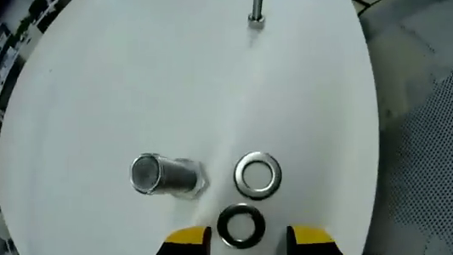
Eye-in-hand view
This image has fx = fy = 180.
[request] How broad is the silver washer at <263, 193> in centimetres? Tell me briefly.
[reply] The estimated width of the silver washer at <263, 193> is 3.7 cm.
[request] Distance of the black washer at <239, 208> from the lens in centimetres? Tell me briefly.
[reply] The camera sees the black washer at <239, 208> at a depth of 13.4 cm.
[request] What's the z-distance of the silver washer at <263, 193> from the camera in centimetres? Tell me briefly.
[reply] The silver washer at <263, 193> is at a depth of 13.6 cm.
